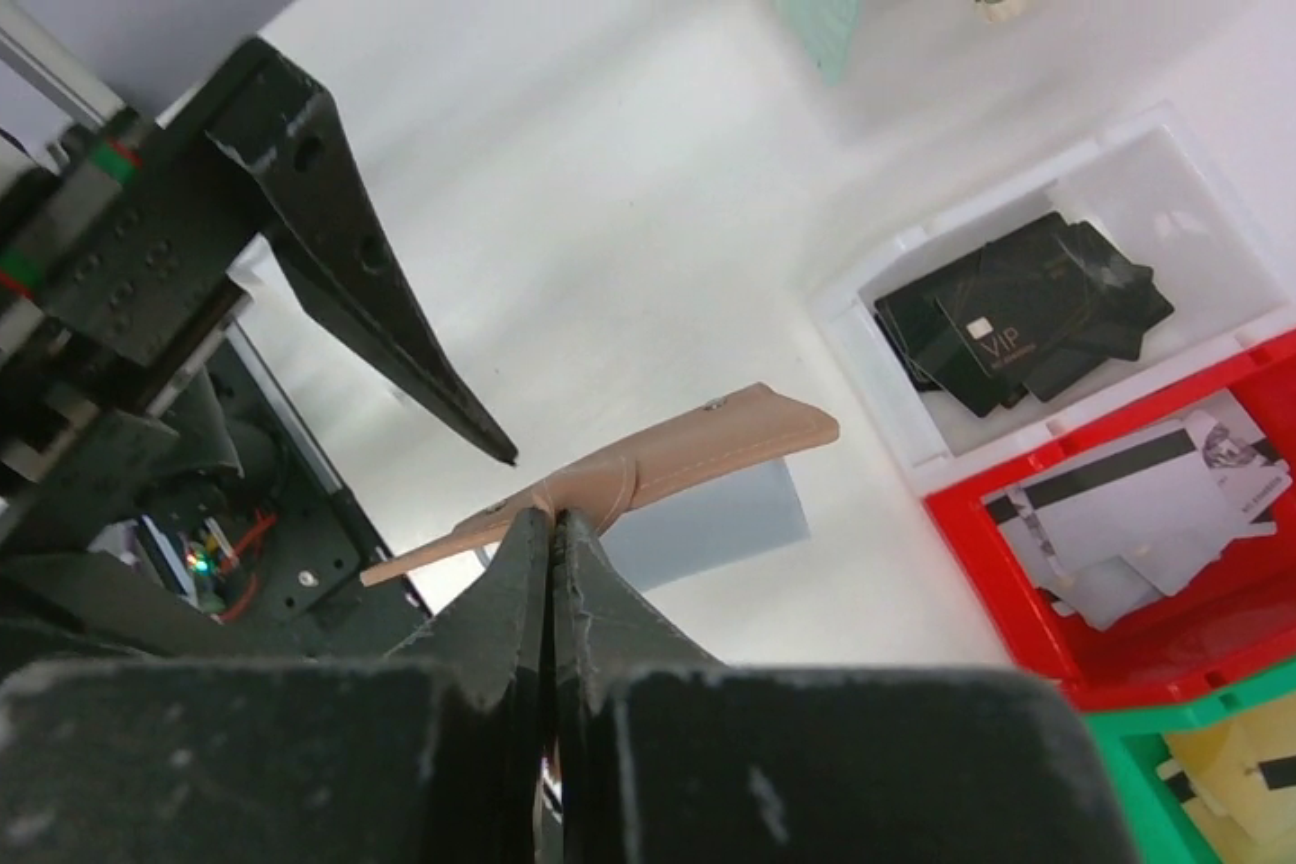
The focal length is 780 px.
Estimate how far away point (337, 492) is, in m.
0.500
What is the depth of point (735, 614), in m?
0.444
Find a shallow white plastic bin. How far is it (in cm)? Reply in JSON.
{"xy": [1133, 180], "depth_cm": 39.0}
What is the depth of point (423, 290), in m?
0.510
